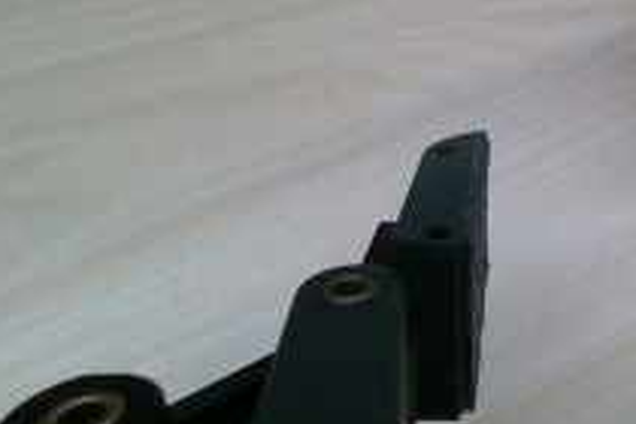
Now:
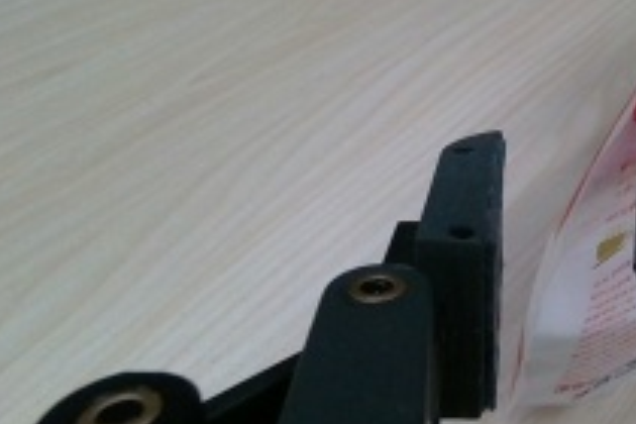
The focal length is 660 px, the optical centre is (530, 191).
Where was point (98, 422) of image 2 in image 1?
on the gripper
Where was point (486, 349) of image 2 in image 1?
on the gripper
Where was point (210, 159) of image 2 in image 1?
out of view
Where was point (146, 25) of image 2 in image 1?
out of view
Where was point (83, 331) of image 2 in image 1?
out of view
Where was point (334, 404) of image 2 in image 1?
on the gripper
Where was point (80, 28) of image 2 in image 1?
out of view
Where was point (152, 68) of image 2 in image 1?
out of view
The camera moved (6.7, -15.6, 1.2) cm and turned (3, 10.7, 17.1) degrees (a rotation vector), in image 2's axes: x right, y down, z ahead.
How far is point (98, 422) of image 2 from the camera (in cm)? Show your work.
In image 1: it moves with the camera, so can't triangulate
Depth by eye ~ 5.8 cm
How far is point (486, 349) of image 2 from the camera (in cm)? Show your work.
In image 1: it moves with the camera, so can't triangulate
Depth by eye ~ 8.5 cm
